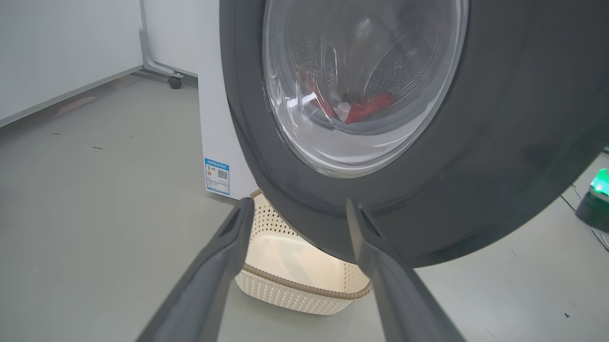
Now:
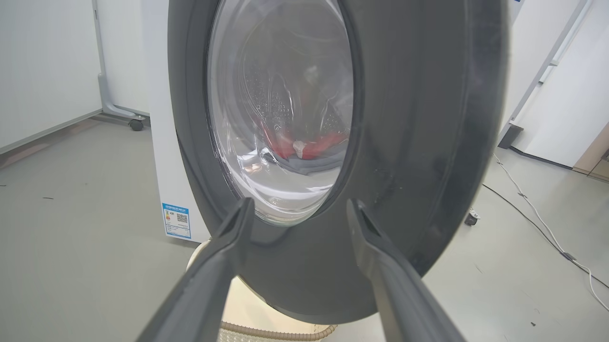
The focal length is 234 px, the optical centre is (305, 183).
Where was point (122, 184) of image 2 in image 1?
[164, 139]
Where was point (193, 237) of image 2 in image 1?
[232, 194]
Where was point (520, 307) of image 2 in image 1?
[555, 297]
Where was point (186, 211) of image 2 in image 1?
[227, 167]
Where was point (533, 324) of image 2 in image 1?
[566, 315]
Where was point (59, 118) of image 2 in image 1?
[104, 71]
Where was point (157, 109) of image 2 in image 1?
[205, 59]
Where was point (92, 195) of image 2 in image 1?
[137, 148]
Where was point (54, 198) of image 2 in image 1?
[103, 149]
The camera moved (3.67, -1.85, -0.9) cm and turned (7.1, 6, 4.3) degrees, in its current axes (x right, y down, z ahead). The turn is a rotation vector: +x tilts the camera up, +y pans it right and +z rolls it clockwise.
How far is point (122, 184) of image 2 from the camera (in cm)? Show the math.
Match in image 1: (164, 139)
Lens distortion: small
Corrected for the turn = (164, 139) rotated by (-7.1, -6, -4.3) degrees = (128, 179)
Shift in x = 128 - 122 = 6 px, too small to triangulate
Estimated depth ≈ 78.9 cm
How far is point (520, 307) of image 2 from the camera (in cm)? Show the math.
Match in image 1: (555, 297)
Lens distortion: too large to triangulate
Estimated depth ≈ 73.1 cm
